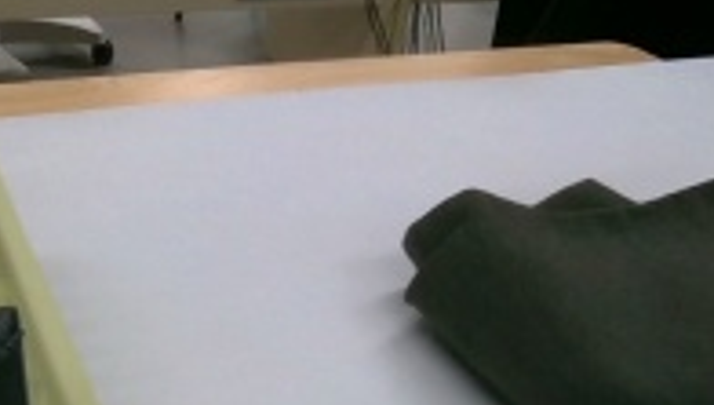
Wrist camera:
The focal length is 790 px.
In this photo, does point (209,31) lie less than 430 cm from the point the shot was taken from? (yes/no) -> Yes
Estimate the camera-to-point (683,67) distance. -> About 66.4 cm
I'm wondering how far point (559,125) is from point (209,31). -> About 205.4 cm
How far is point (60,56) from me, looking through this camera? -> About 206.1 cm
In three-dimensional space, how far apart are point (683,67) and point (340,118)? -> About 33.0 cm
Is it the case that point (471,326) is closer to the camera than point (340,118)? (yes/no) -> Yes
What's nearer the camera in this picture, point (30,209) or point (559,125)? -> Point (30,209)
